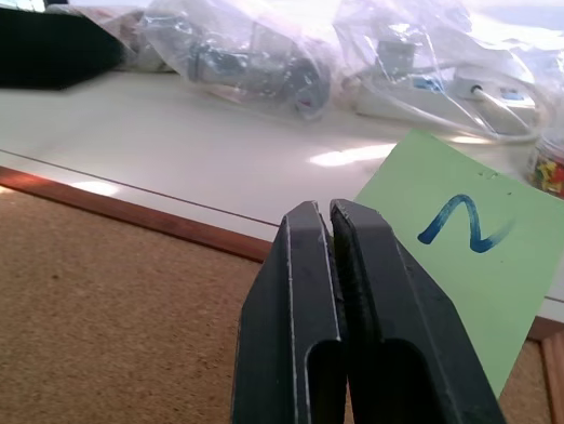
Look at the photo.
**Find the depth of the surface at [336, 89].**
0.468 m

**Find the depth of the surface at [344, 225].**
0.081 m

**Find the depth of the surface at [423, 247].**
0.118 m

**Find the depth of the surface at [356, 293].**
0.068 m

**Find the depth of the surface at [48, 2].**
0.914 m

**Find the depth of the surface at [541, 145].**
0.364 m

